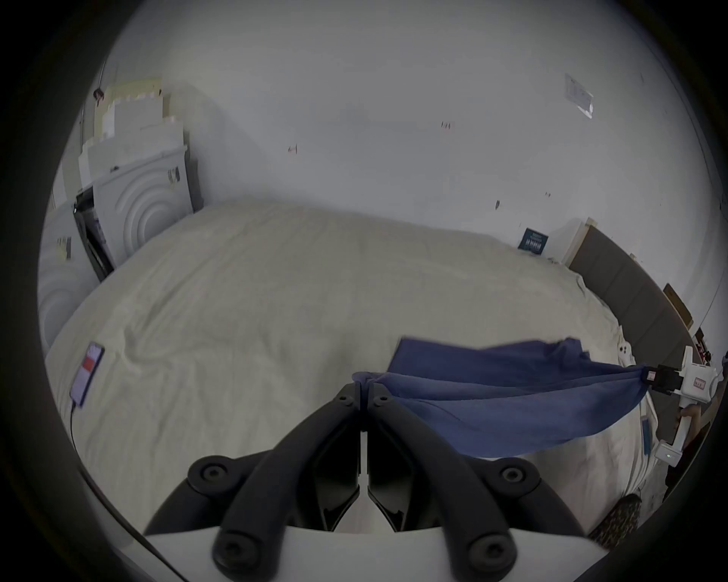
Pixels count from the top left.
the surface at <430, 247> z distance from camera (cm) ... 72.1
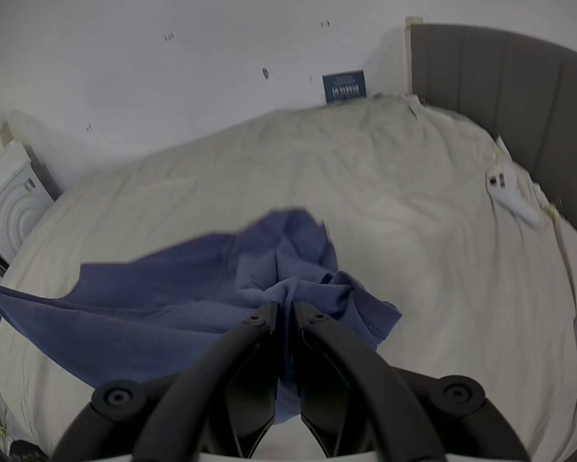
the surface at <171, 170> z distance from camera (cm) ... 66.0
